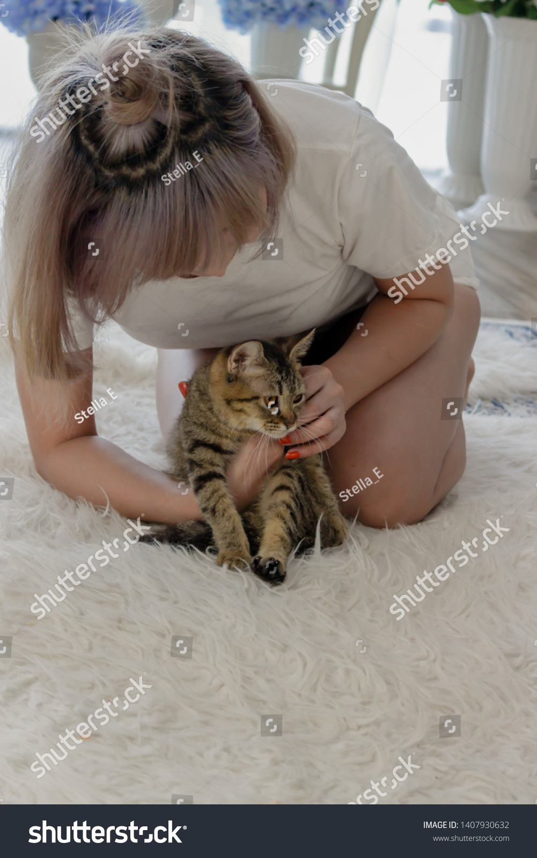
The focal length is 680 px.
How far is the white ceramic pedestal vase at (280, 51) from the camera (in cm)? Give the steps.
Endpoints: (251, 32), (309, 32)
Physical span ≈ 20.8 cm
Span in pixels = 309 - 251 = 58 px
Distance from the camera = focal length × physical span / span in pixels = 680 × 20.8 / 58 = 243.9 cm
